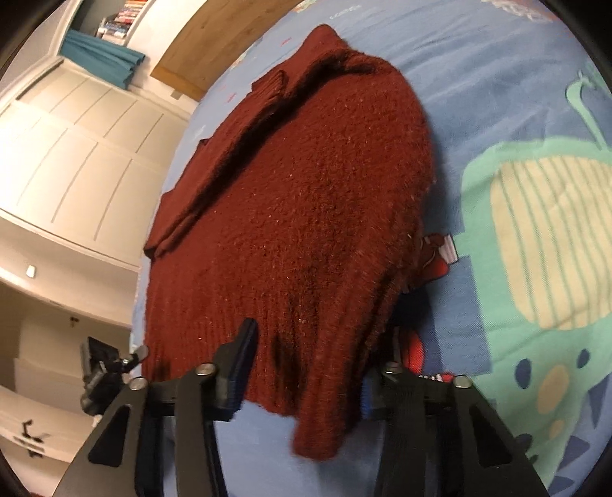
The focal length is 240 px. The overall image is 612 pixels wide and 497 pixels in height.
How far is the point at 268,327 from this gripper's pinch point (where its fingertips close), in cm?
2.1

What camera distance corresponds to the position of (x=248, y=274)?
0.16 m

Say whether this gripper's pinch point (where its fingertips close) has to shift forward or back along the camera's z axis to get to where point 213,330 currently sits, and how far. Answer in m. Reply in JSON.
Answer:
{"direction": "forward", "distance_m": 0.052}

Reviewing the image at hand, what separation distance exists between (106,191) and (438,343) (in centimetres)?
146.3

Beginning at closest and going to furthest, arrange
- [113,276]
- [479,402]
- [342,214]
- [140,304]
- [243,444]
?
[479,402], [342,214], [243,444], [140,304], [113,276]

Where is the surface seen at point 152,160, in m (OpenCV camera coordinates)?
(-0.968, -0.654, 1.207)

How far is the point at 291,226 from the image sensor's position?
0.450 feet

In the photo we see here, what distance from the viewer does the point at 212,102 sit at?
76.1cm

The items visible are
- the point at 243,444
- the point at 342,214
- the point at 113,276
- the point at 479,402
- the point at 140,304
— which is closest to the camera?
the point at 479,402

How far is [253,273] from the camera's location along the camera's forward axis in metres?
0.16

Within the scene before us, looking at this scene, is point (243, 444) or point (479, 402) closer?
point (479, 402)

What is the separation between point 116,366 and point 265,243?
28.4cm

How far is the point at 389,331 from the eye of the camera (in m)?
0.10

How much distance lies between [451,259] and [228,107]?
1.997ft

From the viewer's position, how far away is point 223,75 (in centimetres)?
106.3

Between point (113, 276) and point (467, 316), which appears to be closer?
point (467, 316)

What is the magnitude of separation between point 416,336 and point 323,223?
7.1 centimetres

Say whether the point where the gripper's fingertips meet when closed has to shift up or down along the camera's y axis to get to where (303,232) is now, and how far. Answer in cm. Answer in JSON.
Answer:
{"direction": "up", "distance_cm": 5.2}

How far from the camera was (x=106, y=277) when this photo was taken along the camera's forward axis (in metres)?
1.07

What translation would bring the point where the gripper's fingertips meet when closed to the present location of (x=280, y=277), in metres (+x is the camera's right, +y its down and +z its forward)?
(-0.013, -0.027, 0.006)

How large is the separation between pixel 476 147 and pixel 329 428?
149 millimetres

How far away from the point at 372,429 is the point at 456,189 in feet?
0.39

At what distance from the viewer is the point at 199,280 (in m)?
0.22

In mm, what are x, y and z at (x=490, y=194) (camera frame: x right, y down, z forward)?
(84, -30, 77)

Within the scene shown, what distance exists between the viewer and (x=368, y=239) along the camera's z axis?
9.2 cm

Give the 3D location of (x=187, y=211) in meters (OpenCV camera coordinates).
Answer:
(-0.147, -0.065, 0.276)
